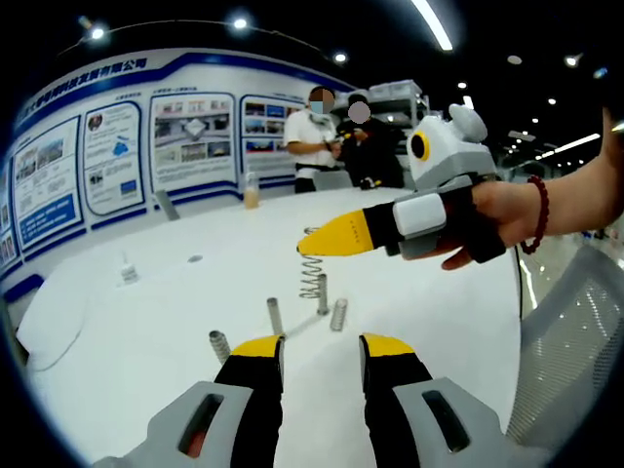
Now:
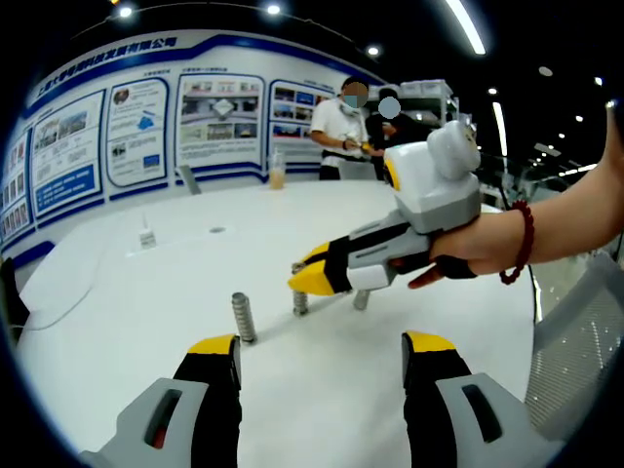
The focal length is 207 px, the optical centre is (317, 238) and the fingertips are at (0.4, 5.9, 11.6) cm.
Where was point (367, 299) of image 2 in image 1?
[343, 318]
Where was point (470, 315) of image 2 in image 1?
[452, 318]
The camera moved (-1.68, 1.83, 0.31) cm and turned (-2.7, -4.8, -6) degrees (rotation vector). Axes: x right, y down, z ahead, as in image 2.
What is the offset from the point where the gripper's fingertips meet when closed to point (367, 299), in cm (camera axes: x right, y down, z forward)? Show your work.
Same point in image 1: (343, 318)
Lens distortion: too large to triangulate
Depth ≈ 24.3 cm
Right of the camera ≈ 6.2 cm
Down from the camera ≈ 7.5 cm
Offset = (right, down, depth) - fingertips = (6.2, 7.5, 24.3) - (0.4, 5.9, 11.6) = (5.8, 1.6, 12.7) cm
Between the fingers? no
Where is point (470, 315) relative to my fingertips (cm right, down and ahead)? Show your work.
Same point in image 1: (452, 318)
Lens distortion: too large to triangulate
Depth ≈ 20.5 cm
Right of the camera ≈ 20.3 cm
Down from the camera ≈ 10.2 cm
Offset = (right, down, depth) - fingertips = (20.3, 10.2, 20.5) - (0.4, 5.9, 11.6) = (19.9, 4.3, 8.9) cm
Between the fingers? no
